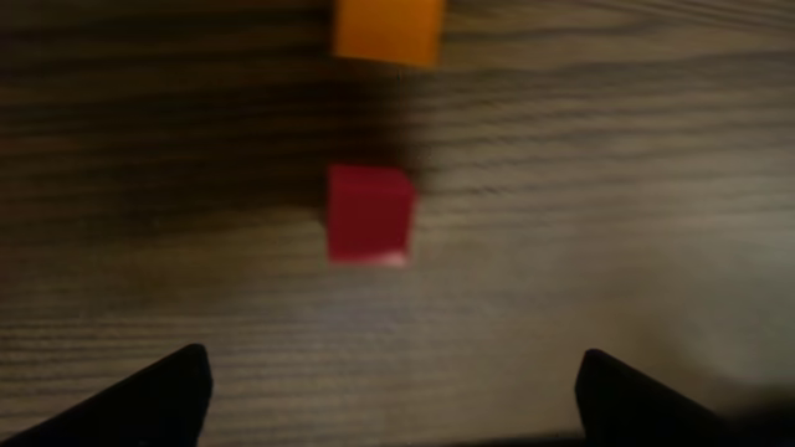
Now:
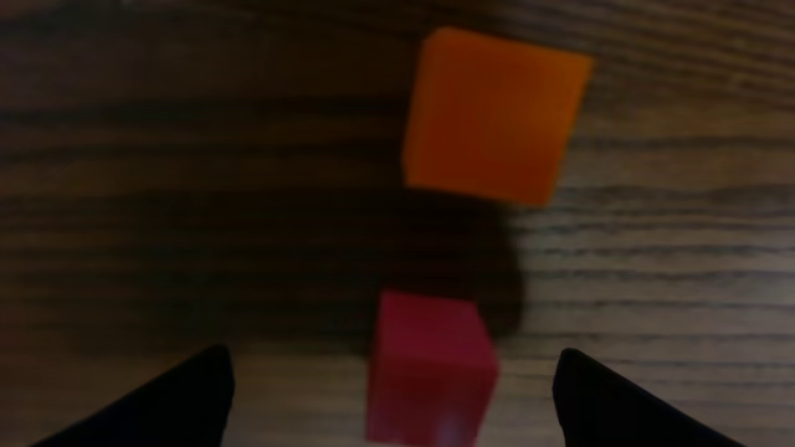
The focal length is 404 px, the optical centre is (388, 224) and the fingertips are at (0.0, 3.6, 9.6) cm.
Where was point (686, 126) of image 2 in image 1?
[530, 20]
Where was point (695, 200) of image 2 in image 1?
[545, 77]
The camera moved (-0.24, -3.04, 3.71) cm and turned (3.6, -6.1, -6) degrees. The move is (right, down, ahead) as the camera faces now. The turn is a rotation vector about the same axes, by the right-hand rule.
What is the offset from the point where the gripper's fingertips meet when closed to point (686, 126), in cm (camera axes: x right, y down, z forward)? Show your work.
In image 1: (530, 20)
Lens distortion: small
With the camera's turn undone = (530, 20) rotated by (-3.6, 6.1, 6) degrees = (595, 61)
Parallax in x = 595 - 686 = -91 px
Pixels from centre = 595 - 388 = 207 px
Depth = (focal length * move right - pixels from centre * move ahead) / parallax = (404 * (-0.24) - 207 * 3.71) / (-91) = (-96.96 - 767.97) / (-91) = -864.93 / (-91) = 9.5 cm
Right of the camera = (x - centre x) * depth / focal length = (686 - 388) * 9.5 / 404 = 7.0 cm
Down from the camera = (y - centre y) * depth / focal length = (126 - 224) * 9.5 / 404 = -2.3 cm
Offset = (right, down, depth) - fingertips = (7.0, -2.3, 9.5) - (0.0, 3.6, 9.6) = (7.0, -5.9, -0.1) cm
If I closed now, would that point be between the fingertips? no
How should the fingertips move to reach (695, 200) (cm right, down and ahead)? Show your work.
In image 1: (545, 77)
Lens distortion: small
With the camera's turn undone = (545, 77) rotated by (-3.6, 6.1, 6) degrees = (607, 118)
Parallax in x = 607 - 695 = -88 px
Pixels from centre = 607 - 388 = 219 px
Depth = (focal length * move right - pixels from centre * move ahead) / parallax = (404 * (-0.24) - 219 * 3.71) / (-88) = (-96.96 - 812.49) / (-88) = -909.45 / (-88) = 10.3 cm
Right of the camera = (x - centre x) * depth / focal length = (695 - 388) * 10.3 / 404 = 7.8 cm
Down from the camera = (y - centre y) * depth / focal length = (200 - 224) * 10.3 / 404 = -0.6 cm
Offset = (right, down, depth) - fingertips = (7.8, -0.6, 10.3) - (0.0, 3.6, 9.6) = (7.8, -4.2, 0.7) cm
If I closed now, would that point be between the fingertips? no
